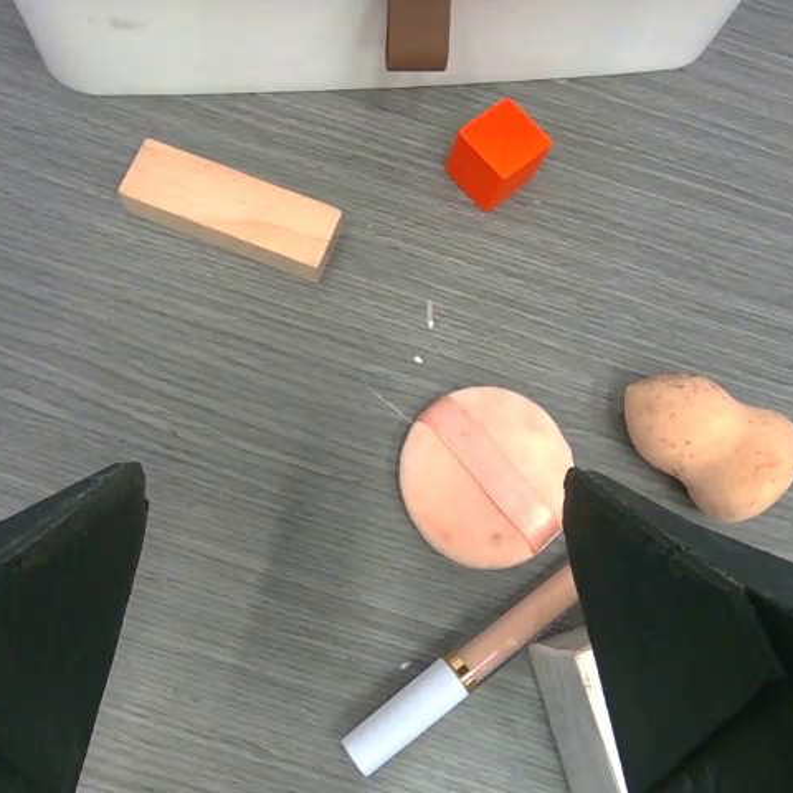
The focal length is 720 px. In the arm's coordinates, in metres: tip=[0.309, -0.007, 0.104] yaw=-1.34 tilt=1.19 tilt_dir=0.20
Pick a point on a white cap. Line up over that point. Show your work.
White cap: pixel (435, 693)
Spot straight below the gripper: (332, 539)
Gap right in the image ~ 0.031 m
Gap up in the image ~ -0.046 m
Image right, in the arm's axes = (cos(yaw), sin(yaw)) = (cos(-1.34), sin(-1.34)) = (0.229, -0.973)
Image up, in the arm's axes = (-sin(yaw), cos(yaw)) = (0.973, 0.229)
Move = gap right * image right + gap up * image up = 0.031 * (0.229, -0.973) + (-0.046) * (0.973, 0.229) = (-0.038, -0.041) m
Target = tip + move = (0.309, -0.007) + (-0.038, -0.041) = (0.271, -0.048) m
Distance to move = sqrt((-0.038)**2 + (-0.041)**2) = 0.056 m
Lined up to begin with (within 0.02 m)? 0.056 >= 0.02, so no
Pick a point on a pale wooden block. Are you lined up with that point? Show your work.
Pale wooden block: pixel (182, 190)
Spot straight below the gripper: (332, 539)
Gap right in the image ~ -0.054 m
Gap up in the image ~ 0.116 m
Image right, in the arm's axes = (cos(yaw), sin(yaw)) = (cos(-1.34), sin(-1.34)) = (0.229, -0.973)
Image up, in the arm's axes = (-sin(yaw), cos(yaw)) = (0.973, 0.229)
Move = gap right * image right + gap up * image up = -0.054 * (0.229, -0.973) + 0.116 * (0.973, 0.229) = (0.101, 0.079) m
Target = tip + move = (0.309, -0.007) + (0.101, 0.079) = (0.410, 0.072) m
Distance to move = sqrt(0.101**2 + 0.079**2) = 0.128 m
Lined up (within 0.02 m)? 0.128 >= 0.02, so no
